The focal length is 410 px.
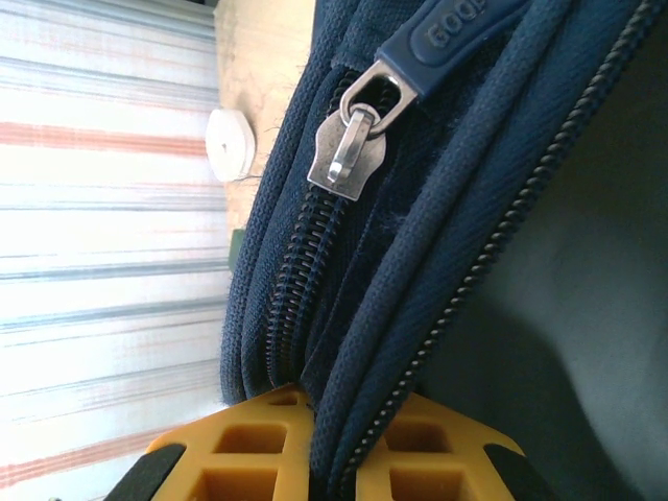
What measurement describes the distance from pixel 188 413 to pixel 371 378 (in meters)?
0.797

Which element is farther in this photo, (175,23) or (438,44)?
(175,23)

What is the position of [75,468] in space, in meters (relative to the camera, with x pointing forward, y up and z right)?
(0.662, -0.357, -0.416)

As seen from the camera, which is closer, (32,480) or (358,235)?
(358,235)

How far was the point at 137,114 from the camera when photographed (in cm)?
72.4

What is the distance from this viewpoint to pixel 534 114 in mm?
55

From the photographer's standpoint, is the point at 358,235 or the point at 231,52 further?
the point at 231,52

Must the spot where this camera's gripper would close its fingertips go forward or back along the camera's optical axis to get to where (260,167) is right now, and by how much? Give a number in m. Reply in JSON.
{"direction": "forward", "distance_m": 0.493}

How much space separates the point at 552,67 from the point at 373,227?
0.115ft

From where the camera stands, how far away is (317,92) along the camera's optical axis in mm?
75

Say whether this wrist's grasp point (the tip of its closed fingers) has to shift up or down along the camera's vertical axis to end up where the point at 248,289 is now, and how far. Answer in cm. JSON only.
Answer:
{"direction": "up", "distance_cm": 2.6}

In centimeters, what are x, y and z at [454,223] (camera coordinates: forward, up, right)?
(5.9, 0.3, 1.8)

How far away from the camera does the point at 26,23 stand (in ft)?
2.113

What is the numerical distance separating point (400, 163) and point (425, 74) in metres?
0.015

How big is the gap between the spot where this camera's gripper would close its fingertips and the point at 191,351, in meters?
0.729

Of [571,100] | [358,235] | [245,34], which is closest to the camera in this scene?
[571,100]

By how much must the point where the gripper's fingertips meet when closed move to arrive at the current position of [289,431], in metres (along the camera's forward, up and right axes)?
(-0.026, 0.004, -0.008)

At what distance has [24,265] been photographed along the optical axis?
0.635 metres

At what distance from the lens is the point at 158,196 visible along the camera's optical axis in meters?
0.738

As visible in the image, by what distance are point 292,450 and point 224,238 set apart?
761mm

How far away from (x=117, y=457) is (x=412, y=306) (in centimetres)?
81.4

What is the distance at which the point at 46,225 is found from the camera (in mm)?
651

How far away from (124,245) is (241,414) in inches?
28.43

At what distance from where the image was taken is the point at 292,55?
1.583 ft

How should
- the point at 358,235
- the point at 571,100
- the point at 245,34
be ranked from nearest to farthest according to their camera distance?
the point at 571,100 < the point at 358,235 < the point at 245,34

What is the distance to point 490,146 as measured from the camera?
5.8 centimetres

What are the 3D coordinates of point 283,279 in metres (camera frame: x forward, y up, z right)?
(0.076, -0.006, -0.009)
